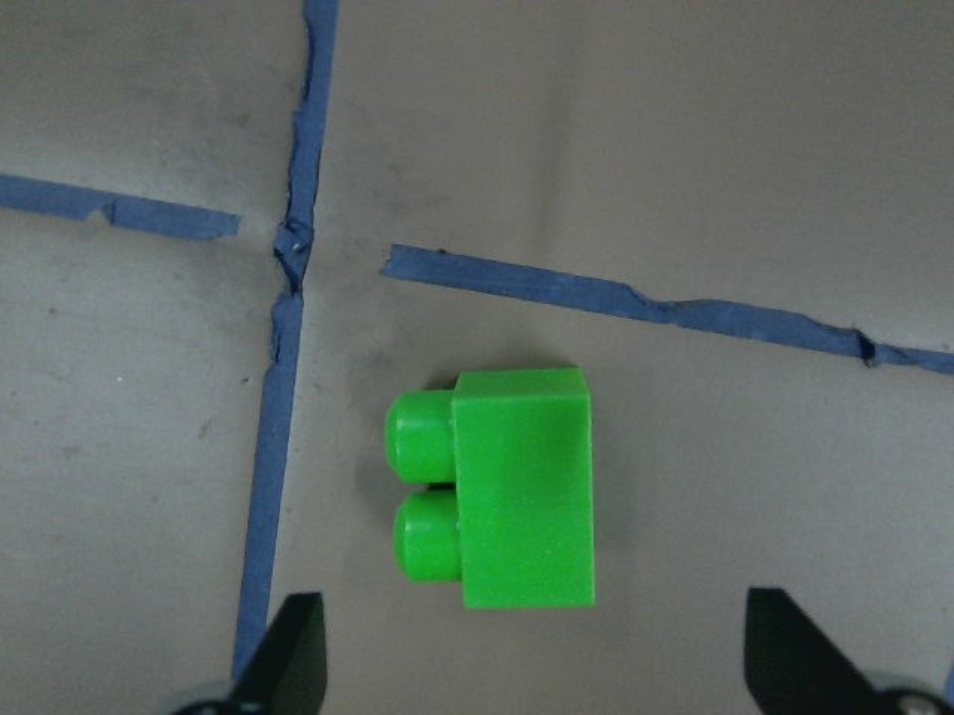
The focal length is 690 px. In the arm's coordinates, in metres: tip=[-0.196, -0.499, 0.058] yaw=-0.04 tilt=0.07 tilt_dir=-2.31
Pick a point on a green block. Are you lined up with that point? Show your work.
Green block: at (504, 532)
Spot straight below the gripper: (527, 545)
Error right in the image ≈ -0.006 m
Error up in the image ≈ 0.004 m
Image right, in the arm's axes = (cos(yaw), sin(yaw)) = (cos(-0.04), sin(-0.04)) = (0.999, -0.040)
Image up, in the arm's axes = (-sin(yaw), cos(yaw)) = (0.040, 0.999)
Move = error right × image right + error up × image up = -0.006 × (0.999, -0.040) + 0.004 × (0.040, 0.999) = (-0.006, 0.004) m
Goal = tip + move = (-0.196, -0.499) + (-0.006, 0.004) = (-0.202, -0.495) m
Distance to move = √((-0.006)² + 0.004²) = 0.007 m
Lined up (within 0.02 m)? 0.007 < 0.02, so yes
